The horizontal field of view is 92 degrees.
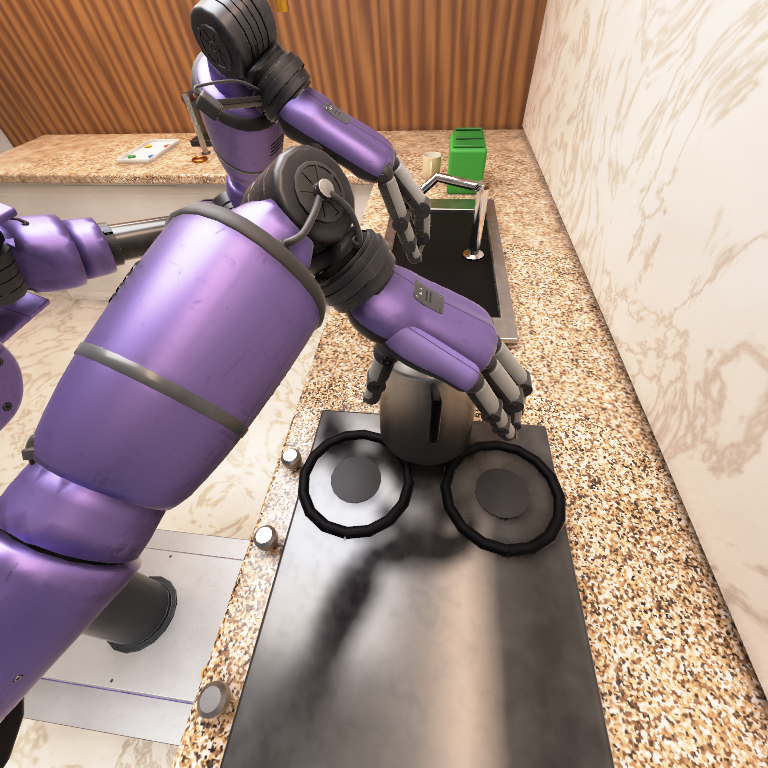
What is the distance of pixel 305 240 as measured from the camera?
1.016ft

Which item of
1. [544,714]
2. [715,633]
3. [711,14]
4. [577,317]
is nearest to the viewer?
[544,714]

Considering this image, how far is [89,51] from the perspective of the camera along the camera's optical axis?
2.177 metres

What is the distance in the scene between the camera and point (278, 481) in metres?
0.750

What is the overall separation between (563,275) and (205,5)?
109.1 centimetres

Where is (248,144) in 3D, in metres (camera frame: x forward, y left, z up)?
(0.612, 0.224, 0.397)

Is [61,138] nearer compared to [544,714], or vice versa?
[544,714]

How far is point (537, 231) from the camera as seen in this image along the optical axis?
1.386 m

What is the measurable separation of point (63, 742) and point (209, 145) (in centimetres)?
277.7

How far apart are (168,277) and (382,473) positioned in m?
0.576

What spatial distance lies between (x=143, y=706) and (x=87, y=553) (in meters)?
1.329

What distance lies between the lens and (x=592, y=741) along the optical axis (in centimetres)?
47.7

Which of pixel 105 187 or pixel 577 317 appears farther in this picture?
pixel 105 187

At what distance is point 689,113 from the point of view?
0.719 meters

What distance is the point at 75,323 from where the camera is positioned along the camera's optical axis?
2606 millimetres

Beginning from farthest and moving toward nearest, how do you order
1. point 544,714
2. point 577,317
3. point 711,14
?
point 577,317 → point 711,14 → point 544,714

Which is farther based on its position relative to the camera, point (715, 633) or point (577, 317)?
point (577, 317)

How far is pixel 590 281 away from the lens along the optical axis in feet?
3.665

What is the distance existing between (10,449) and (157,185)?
160.5cm

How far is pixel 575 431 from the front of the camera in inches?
31.51

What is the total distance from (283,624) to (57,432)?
50.1 centimetres

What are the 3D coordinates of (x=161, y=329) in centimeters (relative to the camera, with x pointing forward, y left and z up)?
(23.0, 13.8, 3.4)

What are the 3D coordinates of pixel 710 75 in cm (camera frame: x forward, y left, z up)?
(66.9, -59.1, 55.8)
